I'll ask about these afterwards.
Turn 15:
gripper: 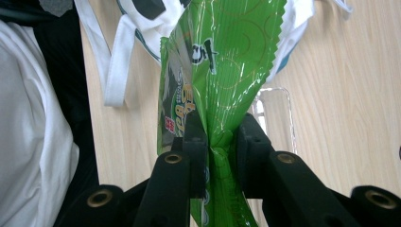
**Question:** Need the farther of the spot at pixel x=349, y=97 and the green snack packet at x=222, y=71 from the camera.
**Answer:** The spot at pixel x=349, y=97.

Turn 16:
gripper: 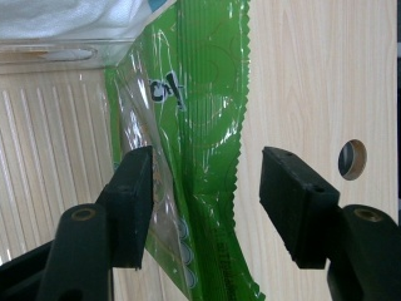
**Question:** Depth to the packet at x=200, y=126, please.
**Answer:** Roughly 3.4 in.

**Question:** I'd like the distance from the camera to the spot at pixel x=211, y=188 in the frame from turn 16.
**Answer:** Roughly 3.5 in.

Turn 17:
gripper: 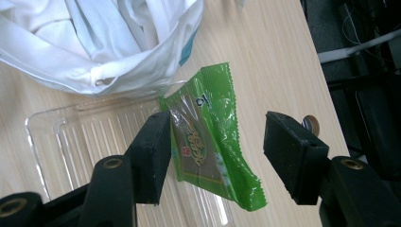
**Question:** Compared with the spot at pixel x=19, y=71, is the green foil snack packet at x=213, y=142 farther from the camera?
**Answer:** No.

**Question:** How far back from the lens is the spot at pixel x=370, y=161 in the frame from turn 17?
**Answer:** Roughly 33.9 in.

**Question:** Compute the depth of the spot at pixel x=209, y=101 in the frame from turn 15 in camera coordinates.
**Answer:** Roughly 3.3 in.

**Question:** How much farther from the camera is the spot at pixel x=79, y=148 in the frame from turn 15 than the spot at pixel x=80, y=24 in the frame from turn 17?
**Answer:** 4.4 in.

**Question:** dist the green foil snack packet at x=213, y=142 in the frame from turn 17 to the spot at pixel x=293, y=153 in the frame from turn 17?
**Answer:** Roughly 3.5 in.

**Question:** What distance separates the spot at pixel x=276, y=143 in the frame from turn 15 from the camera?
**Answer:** Roughly 13.0 in.

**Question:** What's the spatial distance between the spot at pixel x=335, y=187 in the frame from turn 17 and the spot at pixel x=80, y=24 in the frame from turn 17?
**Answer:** Roughly 11.3 in.

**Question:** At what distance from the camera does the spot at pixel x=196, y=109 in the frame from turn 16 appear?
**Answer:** Roughly 3.3 in.

